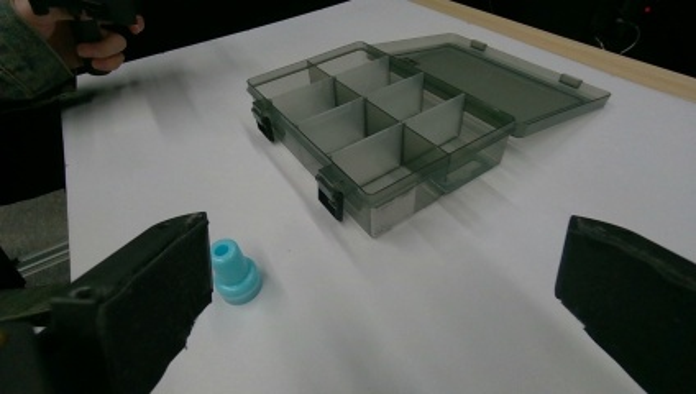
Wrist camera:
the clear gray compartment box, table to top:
4.2 centimetres
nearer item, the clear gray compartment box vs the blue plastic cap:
the blue plastic cap
